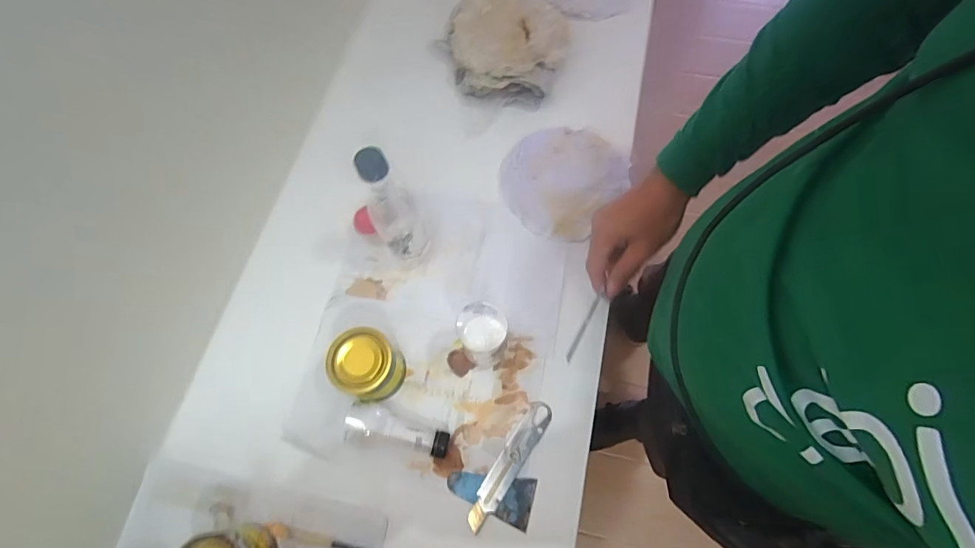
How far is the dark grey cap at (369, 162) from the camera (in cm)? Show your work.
Opposite edges: (363, 147), (379, 182)
Actual span ≈ 3.7 cm
Span in the image = √((379 − 363)² + (182 − 147)²) = 38 px
Focal length ≈ 460 px
Distance = focal length × actual span / span in the image = 460 × 3.7 / 38 = 44.8 cm
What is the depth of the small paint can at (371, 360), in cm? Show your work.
Opposite edges: (325, 365), (406, 365)
Actual span ≈ 9.6 cm
Span in the image = 406 − 325 = 81 px
Distance = focal length × actual span / span in the image = 460 × 9.6 / 81 = 54.5 cm
